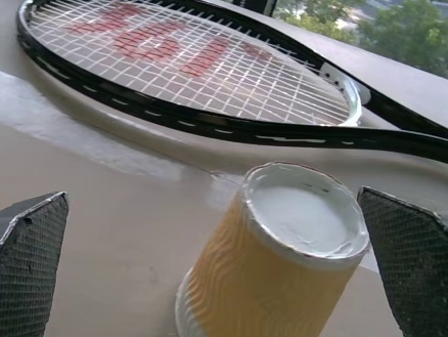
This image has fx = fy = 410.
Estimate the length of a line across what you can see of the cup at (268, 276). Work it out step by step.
Real size: about 4.5 cm
Endpoints: (207, 242), (331, 311)
Size in pixels = sqrt((331 - 207)^2 + (311 - 242)^2) = 142 px
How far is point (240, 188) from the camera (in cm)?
13.0
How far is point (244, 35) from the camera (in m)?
0.387
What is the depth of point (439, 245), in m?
0.072
